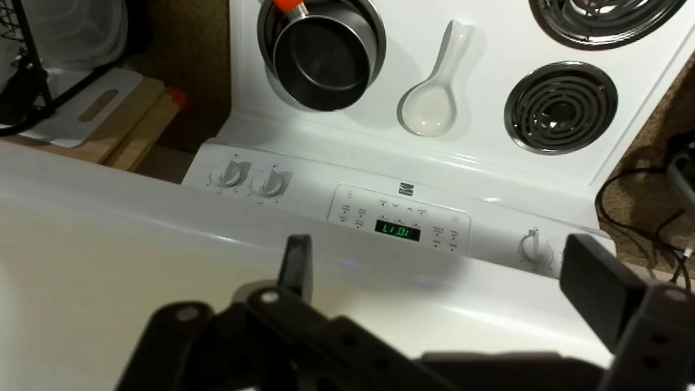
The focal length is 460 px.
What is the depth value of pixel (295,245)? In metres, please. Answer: Somewhere near 0.146m.
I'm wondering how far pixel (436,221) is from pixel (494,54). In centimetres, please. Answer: Approximately 30.3cm.
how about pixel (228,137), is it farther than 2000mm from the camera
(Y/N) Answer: N
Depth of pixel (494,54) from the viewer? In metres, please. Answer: It's roughly 0.800m from the lens.
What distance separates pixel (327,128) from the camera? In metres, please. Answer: It's roughly 0.949m from the lens.
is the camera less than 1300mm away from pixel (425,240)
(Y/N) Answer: Y
